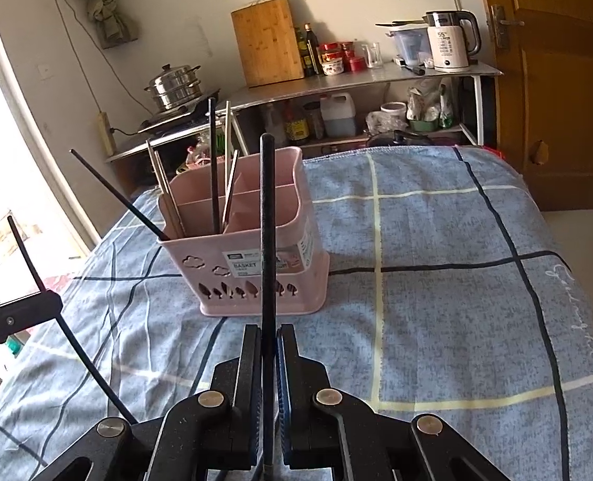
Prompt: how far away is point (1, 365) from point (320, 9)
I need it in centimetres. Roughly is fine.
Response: Estimated: 223 centimetres.

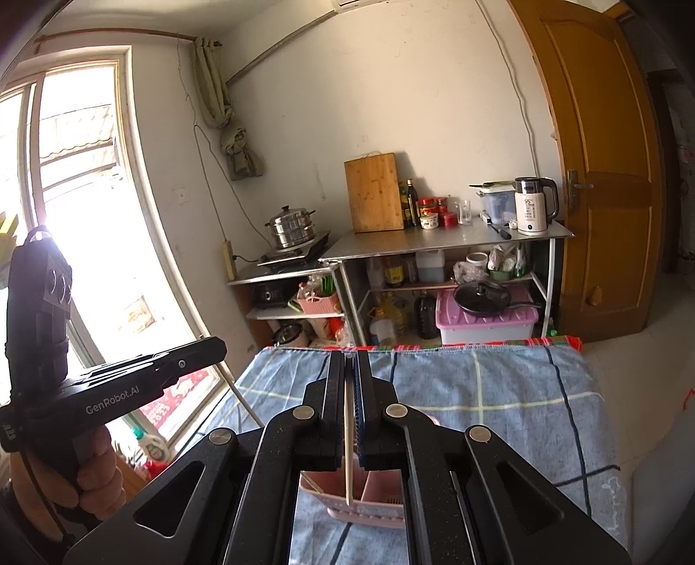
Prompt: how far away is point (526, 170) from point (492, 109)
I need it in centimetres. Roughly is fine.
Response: Estimated: 39 centimetres.

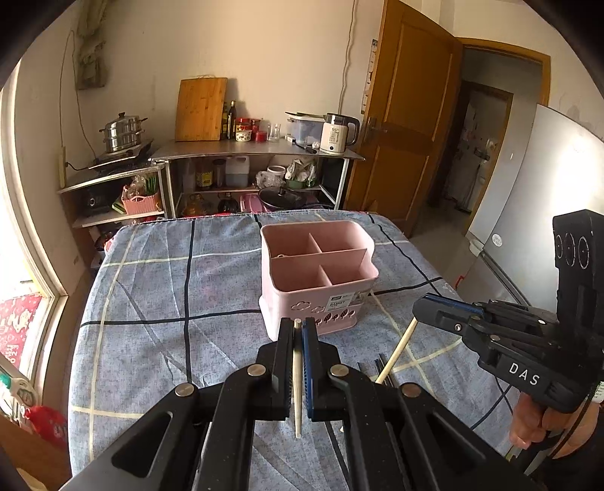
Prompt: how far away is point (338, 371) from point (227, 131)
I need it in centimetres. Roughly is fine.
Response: Estimated: 159 centimetres.

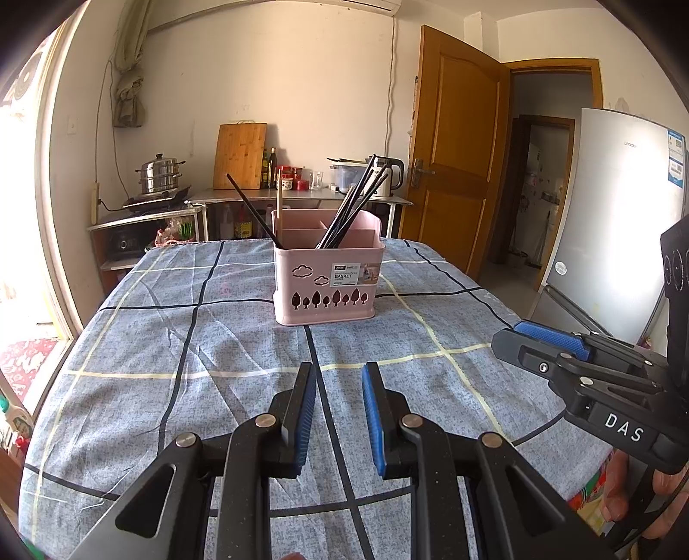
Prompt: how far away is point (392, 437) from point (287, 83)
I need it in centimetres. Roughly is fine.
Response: Estimated: 189 centimetres.

